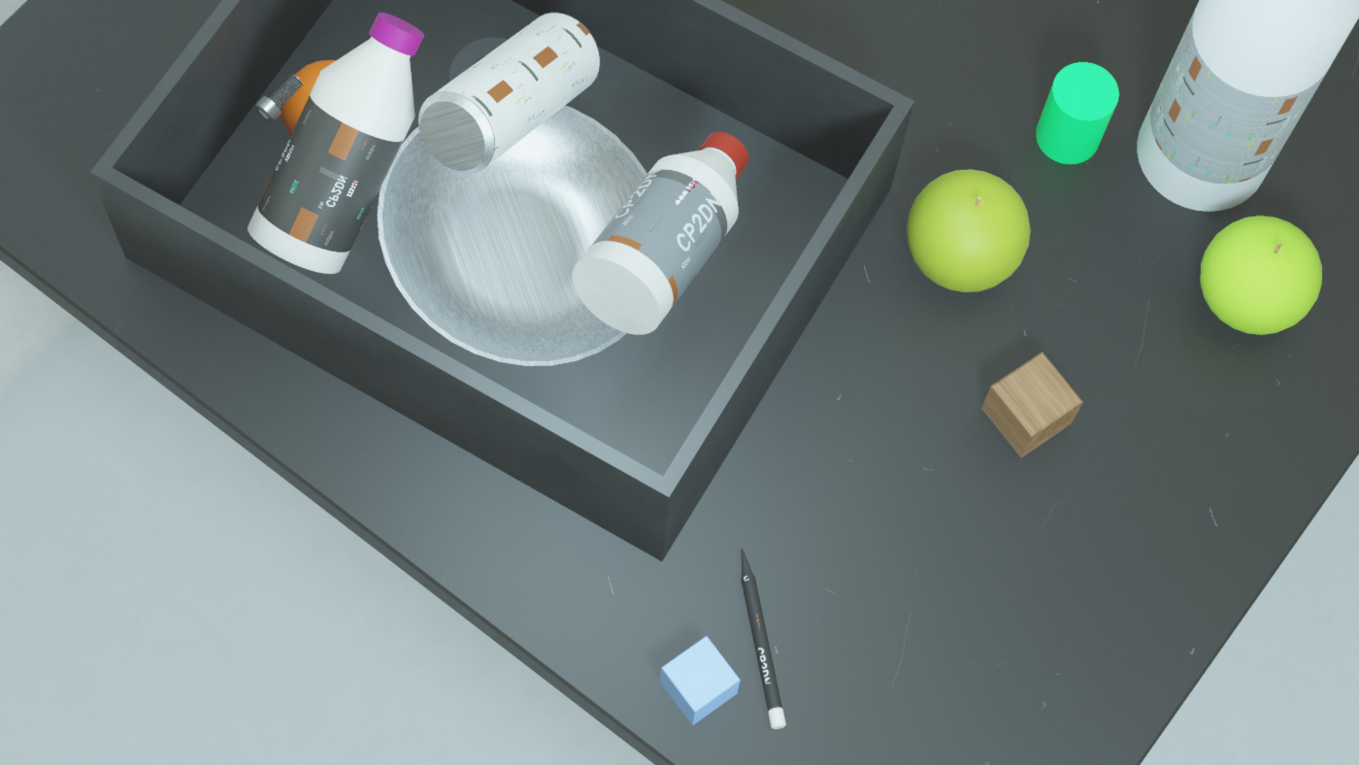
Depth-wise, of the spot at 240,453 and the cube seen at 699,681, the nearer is the cube seen at 699,681.
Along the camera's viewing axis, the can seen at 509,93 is 1.41m out.
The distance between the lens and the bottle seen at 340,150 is 1.41m.
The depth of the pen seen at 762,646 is 1.44m.
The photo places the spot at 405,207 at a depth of 1.46m.
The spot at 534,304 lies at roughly 1.48m from the camera.
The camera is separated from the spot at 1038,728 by 1.43m.
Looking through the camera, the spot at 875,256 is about 1.55m away.
